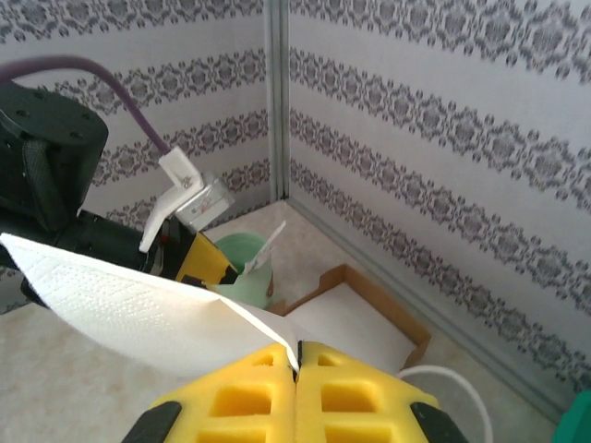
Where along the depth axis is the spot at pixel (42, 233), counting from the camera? 9.5 inches
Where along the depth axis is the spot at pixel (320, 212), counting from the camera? 36.4 inches
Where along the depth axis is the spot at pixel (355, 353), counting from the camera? 24.2 inches
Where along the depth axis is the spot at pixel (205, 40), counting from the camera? 27.4 inches
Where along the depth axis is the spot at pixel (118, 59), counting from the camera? 24.6 inches
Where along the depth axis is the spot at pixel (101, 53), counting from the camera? 23.9 inches
